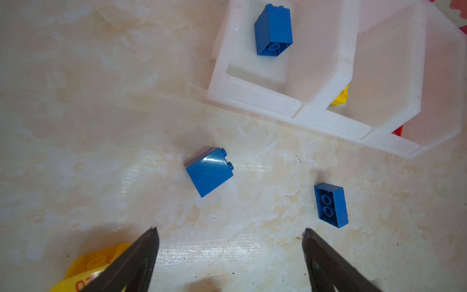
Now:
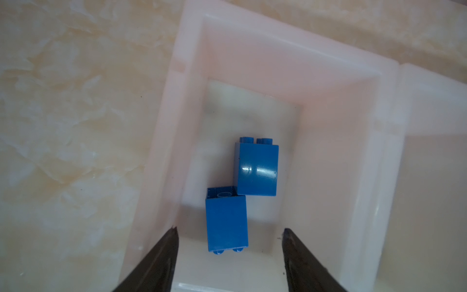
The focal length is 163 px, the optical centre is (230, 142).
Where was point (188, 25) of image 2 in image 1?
out of view
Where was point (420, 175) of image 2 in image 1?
[363, 54]
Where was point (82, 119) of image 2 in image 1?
out of view
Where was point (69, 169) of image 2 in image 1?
[125, 17]
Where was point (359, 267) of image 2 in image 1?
[348, 44]
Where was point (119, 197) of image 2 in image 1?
[170, 49]
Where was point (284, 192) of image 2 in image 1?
[289, 63]
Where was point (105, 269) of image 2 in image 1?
[160, 108]
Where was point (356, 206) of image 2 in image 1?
[344, 11]
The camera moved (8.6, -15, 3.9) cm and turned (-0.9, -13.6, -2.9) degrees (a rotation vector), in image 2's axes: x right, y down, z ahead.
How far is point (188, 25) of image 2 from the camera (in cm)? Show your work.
In image 1: out of view, so can't triangulate
Depth ≈ 8.0 cm
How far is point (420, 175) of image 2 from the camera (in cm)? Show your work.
In image 1: (363, 54)
Lens distortion: small, but non-square pixels can throw off triangulation
Depth ≈ 15.9 cm
